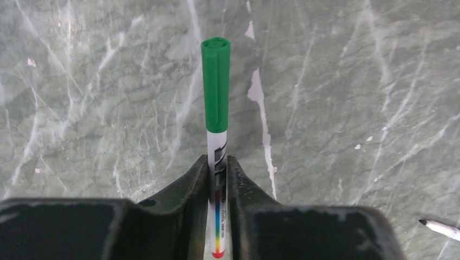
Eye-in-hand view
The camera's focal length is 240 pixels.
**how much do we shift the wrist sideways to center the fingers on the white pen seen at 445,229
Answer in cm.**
right: 19.5 cm

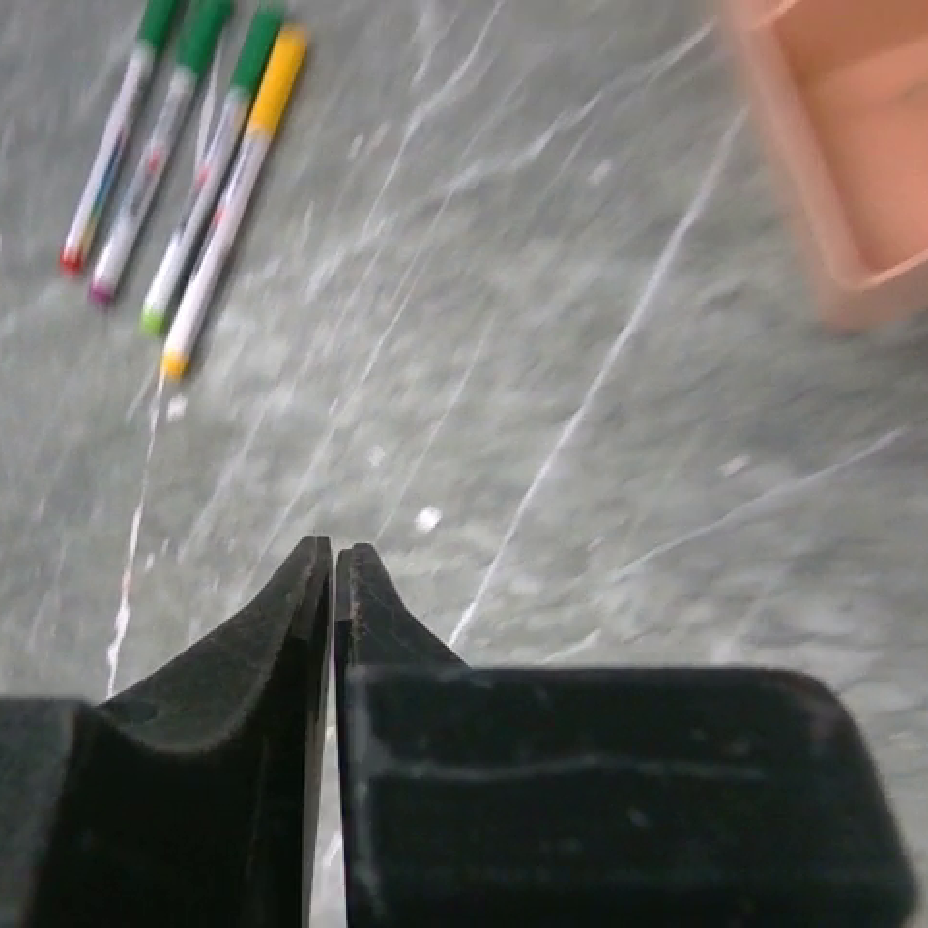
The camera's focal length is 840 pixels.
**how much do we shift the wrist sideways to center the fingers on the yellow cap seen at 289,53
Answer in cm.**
left: 2.7 cm

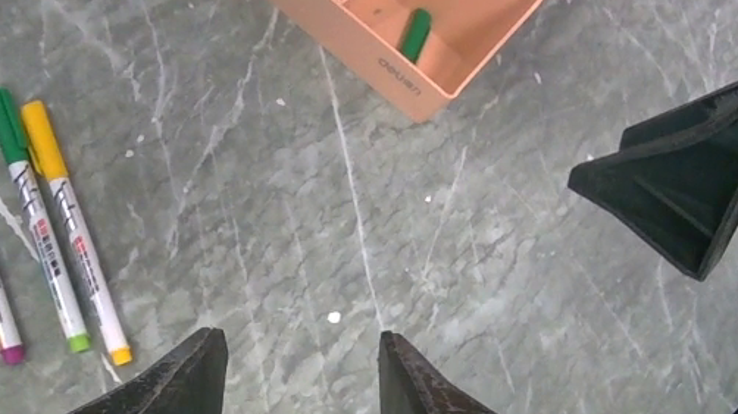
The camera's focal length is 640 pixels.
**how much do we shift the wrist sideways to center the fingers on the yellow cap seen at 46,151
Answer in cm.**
left: 13.9 cm

